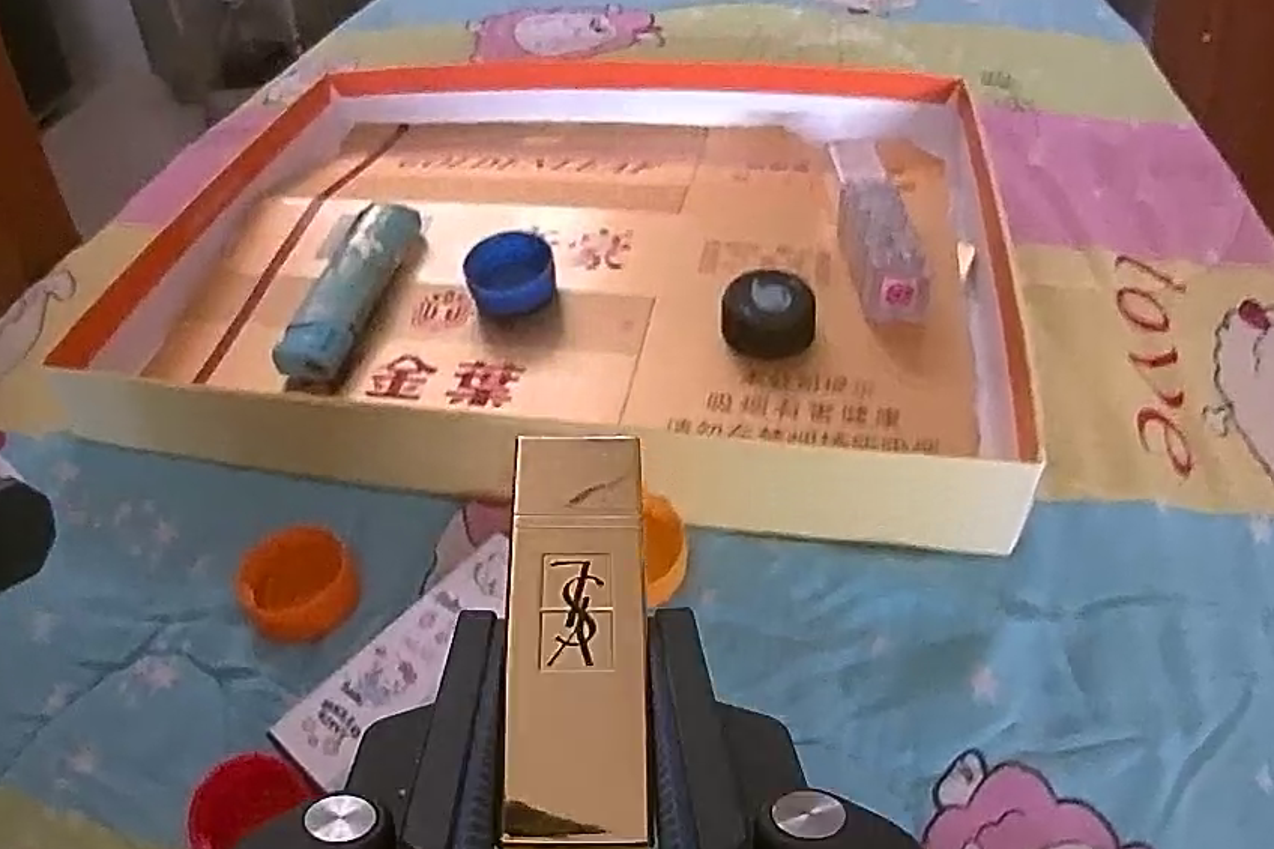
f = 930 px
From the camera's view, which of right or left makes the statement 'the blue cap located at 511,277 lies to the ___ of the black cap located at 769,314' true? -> left
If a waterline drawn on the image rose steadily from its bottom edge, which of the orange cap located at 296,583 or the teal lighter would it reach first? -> the orange cap
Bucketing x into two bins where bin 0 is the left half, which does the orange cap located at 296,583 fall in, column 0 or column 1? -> column 0
